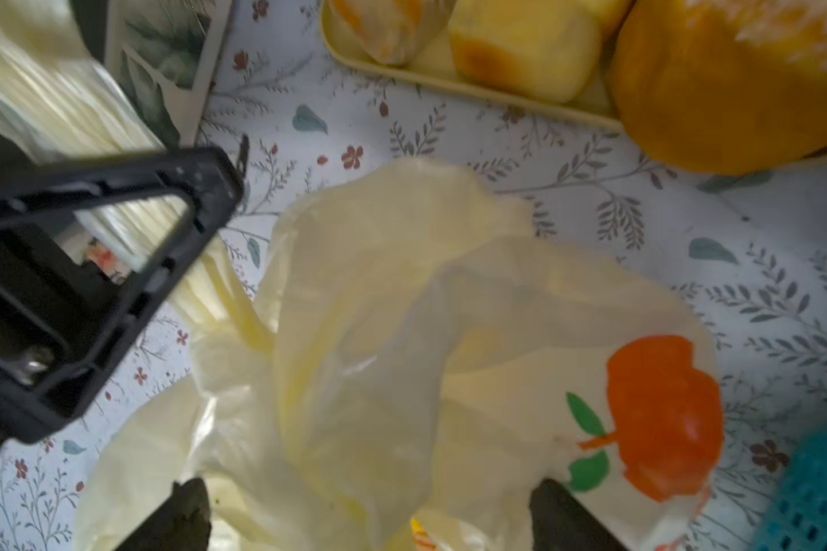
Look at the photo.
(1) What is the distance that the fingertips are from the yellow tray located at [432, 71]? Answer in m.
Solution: 0.241 m.
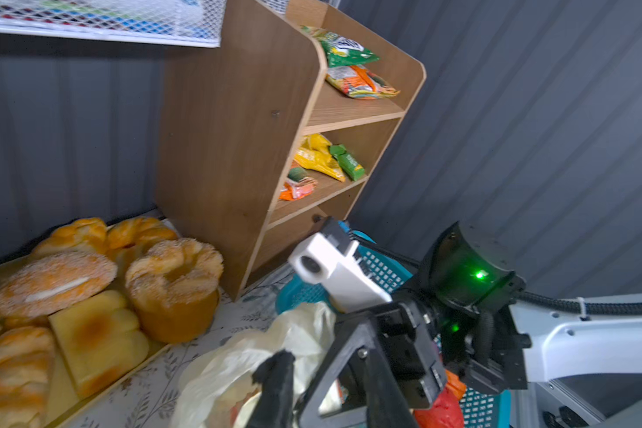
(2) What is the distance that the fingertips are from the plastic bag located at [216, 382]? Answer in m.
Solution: 0.129 m.
